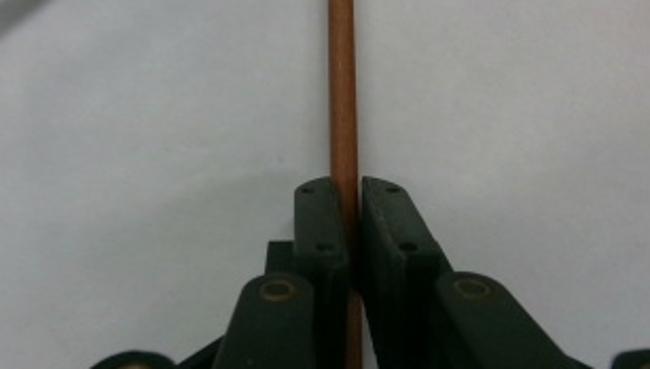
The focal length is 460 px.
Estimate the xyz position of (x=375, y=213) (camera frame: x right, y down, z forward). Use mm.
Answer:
(9, 5, 84)

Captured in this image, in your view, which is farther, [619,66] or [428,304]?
[619,66]

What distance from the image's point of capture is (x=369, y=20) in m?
0.116

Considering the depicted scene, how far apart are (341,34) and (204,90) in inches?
1.45

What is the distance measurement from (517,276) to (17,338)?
126 millimetres

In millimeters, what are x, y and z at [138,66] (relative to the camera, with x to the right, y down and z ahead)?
(-47, -30, 115)

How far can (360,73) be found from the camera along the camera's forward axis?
11.6 cm

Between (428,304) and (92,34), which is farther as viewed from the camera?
(92,34)

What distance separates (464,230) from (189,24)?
86 mm

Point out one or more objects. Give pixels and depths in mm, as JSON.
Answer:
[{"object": "chopstick", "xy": [344, 58], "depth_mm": 113}]

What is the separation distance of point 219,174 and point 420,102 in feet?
0.176

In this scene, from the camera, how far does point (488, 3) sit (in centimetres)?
11.7

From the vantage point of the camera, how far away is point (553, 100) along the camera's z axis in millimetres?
117

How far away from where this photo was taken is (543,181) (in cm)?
11.6

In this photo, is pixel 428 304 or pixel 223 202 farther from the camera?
pixel 223 202

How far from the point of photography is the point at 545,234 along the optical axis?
0.116 meters

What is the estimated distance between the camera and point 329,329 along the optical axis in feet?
0.242

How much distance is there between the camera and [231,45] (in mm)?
115
